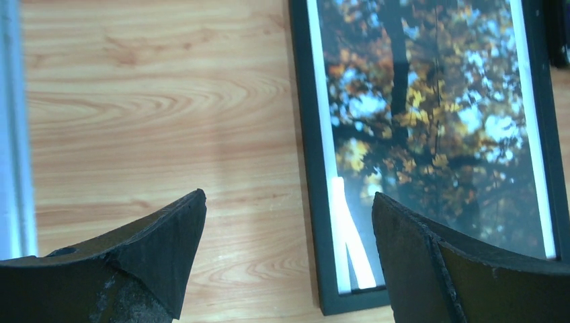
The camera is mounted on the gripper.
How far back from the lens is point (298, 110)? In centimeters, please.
35.3 cm
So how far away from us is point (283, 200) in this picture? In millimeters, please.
347 mm
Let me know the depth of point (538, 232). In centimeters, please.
37.4 cm
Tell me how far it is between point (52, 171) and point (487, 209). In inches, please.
20.5 in
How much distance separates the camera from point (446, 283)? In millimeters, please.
80 mm
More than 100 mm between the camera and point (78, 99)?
yes
